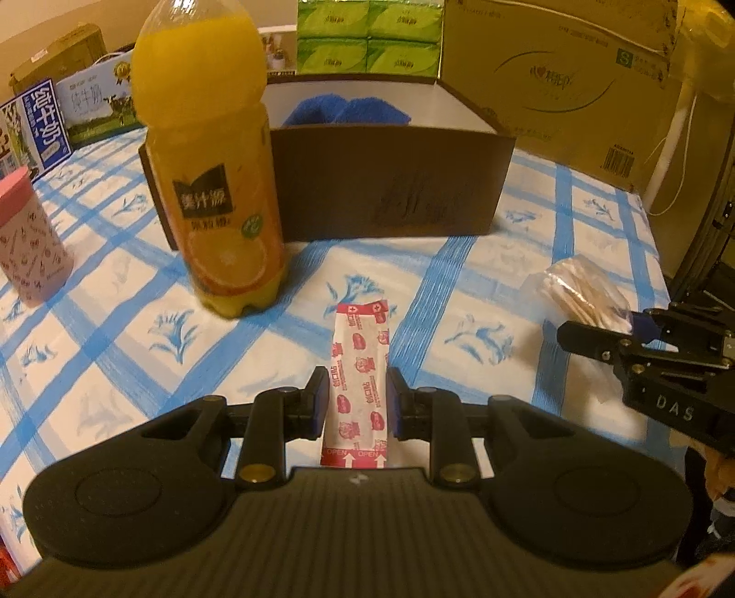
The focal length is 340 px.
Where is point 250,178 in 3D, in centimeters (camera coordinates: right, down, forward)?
(-6.9, -7.1, 20.1)

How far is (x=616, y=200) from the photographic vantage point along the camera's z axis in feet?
1.429

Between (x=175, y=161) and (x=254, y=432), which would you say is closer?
(x=254, y=432)

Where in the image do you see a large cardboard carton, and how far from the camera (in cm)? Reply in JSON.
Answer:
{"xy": [573, 77], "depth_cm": 39.3}

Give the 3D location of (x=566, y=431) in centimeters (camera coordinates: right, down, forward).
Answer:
(5.0, 3.4, 6.7)

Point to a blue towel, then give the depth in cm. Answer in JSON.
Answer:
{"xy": [345, 107], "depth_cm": 33.7}

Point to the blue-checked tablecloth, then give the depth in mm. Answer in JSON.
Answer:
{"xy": [115, 349], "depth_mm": 234}

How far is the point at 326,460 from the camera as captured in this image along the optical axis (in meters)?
0.133

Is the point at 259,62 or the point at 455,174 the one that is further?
the point at 455,174

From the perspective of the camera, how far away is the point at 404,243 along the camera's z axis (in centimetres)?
33.2

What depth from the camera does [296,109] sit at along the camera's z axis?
0.391 meters

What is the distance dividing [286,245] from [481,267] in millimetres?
188

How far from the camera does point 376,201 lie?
0.305 metres

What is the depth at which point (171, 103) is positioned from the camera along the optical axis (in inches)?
5.83

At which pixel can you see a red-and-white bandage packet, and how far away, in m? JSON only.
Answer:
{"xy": [359, 373], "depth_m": 0.155}

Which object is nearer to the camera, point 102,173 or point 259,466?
point 259,466

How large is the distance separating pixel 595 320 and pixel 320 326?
19.4cm

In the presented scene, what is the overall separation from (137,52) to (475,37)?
53.0 centimetres

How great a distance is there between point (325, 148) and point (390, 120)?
131mm

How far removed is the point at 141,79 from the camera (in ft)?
0.447

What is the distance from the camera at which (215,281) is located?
0.240 metres

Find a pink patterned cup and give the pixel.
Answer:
(27, 248)

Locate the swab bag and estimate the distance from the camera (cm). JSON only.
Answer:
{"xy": [579, 289], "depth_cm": 17.7}
